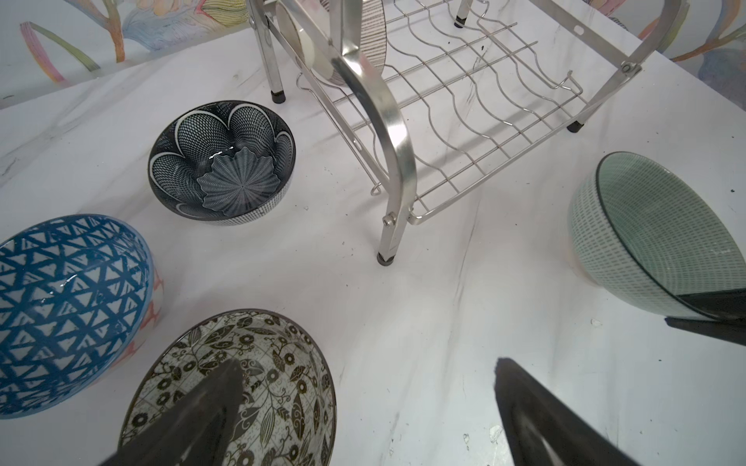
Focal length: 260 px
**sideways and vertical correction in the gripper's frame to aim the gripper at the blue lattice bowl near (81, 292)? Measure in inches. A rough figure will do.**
Left 9 in; down 2 in.

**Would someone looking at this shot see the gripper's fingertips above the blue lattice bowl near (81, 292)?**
No.

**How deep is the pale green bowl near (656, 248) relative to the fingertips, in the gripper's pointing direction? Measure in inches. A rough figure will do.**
4 in.

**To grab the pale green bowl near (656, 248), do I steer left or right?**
Right.

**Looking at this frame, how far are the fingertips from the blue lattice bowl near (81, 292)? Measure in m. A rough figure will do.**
0.26 m.

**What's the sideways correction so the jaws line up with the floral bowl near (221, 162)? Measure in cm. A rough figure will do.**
Left 14 cm.

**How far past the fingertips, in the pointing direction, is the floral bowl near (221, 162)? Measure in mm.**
198 mm.

